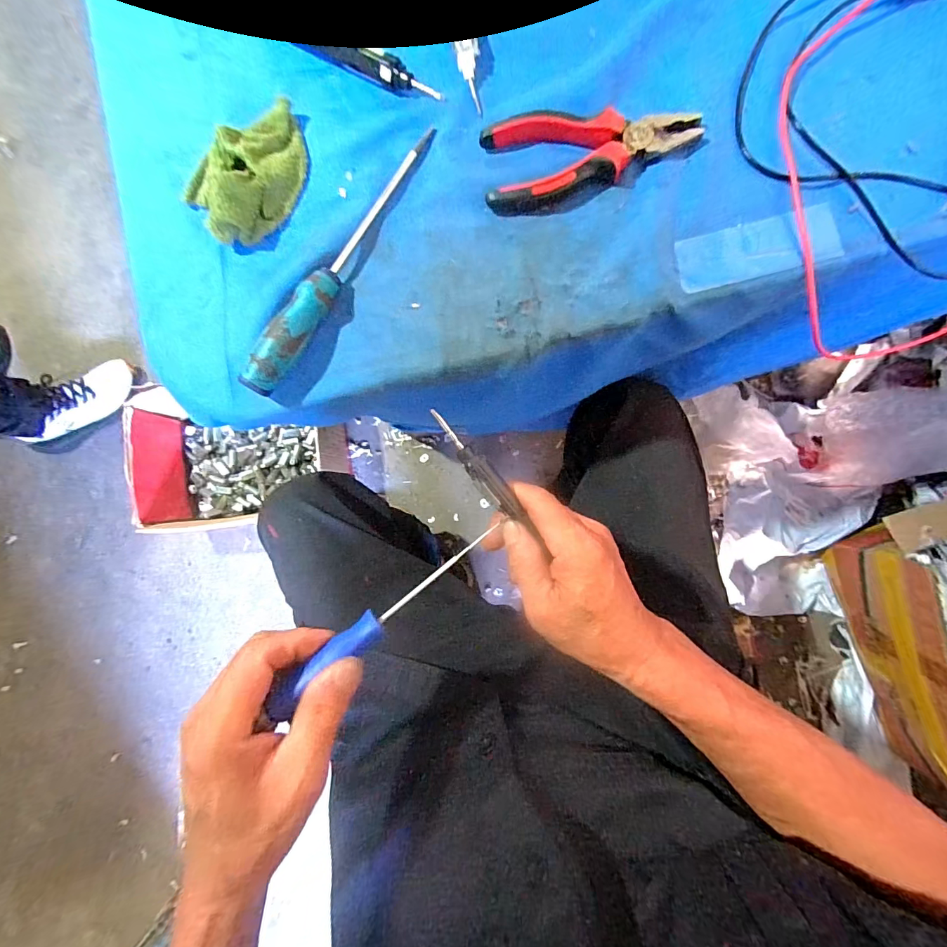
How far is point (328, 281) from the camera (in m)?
0.320
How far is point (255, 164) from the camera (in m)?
0.325
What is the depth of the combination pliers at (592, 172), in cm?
32.8
